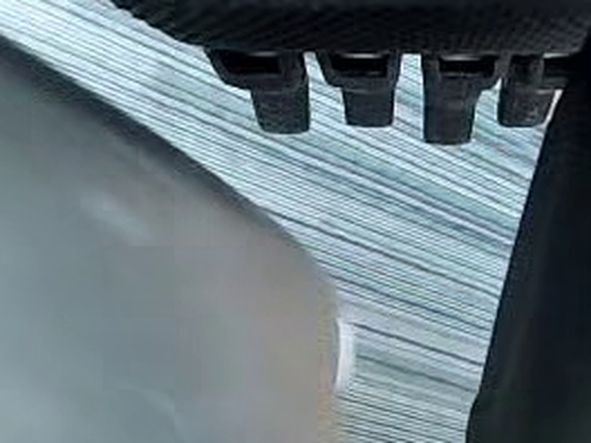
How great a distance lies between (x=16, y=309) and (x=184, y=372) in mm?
23

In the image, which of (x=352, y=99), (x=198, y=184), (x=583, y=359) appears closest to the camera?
(x=583, y=359)

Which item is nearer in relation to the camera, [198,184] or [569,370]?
[569,370]

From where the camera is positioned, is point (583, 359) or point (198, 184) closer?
point (583, 359)

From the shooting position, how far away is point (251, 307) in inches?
4.15

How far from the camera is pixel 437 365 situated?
1.824 ft

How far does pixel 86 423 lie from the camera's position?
0.085m

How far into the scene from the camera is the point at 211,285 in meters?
0.100

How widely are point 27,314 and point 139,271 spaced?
14mm

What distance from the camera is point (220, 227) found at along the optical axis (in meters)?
0.105

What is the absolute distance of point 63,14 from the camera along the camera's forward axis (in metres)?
0.517

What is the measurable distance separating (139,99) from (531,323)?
19.56 inches

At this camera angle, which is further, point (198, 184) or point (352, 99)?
point (352, 99)

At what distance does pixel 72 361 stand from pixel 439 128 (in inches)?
3.70

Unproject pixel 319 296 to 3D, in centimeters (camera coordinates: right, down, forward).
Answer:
(0.5, 1.4, 12.6)

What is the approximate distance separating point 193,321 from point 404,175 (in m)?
0.488

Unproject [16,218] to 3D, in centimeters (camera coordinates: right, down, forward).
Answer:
(-3.1, 0.0, 8.5)

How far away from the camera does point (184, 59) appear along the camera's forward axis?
53.5 centimetres

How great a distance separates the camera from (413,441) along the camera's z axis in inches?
21.31

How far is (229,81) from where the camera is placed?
128 millimetres

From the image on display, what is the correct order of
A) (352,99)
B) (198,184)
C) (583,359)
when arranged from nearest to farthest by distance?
1. (583,359)
2. (198,184)
3. (352,99)

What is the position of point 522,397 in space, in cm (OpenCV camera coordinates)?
(1.9, 1.5, 5.5)
